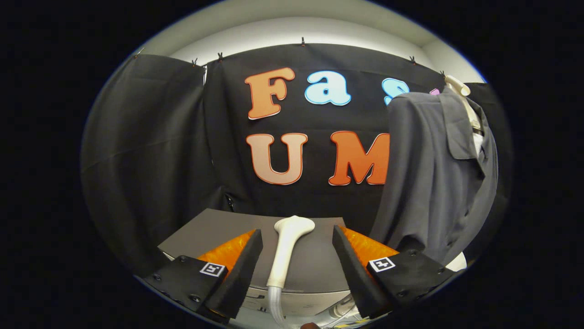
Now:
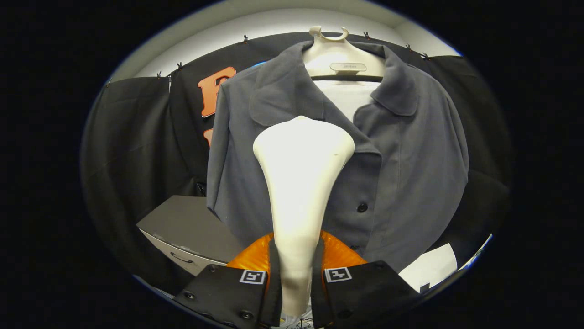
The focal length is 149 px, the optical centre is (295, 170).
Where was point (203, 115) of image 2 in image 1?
[251, 117]
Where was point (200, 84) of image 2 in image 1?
[248, 80]
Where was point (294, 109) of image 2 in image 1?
[467, 150]
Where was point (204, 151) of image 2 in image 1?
[237, 158]
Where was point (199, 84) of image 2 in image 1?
[246, 80]
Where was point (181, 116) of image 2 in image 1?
[218, 114]
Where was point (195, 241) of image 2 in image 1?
[293, 279]
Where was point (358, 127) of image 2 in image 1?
[476, 165]
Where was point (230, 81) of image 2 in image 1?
[419, 99]
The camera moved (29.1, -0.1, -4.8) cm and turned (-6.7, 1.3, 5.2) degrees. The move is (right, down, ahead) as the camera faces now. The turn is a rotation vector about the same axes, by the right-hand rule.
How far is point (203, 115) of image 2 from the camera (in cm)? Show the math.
In image 1: (251, 117)
Lens distortion: too large to triangulate
Depth by eye: about 80.4 cm
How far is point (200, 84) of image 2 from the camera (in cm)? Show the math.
In image 1: (248, 80)
Lens distortion: too large to triangulate
Depth by eye: about 70.8 cm
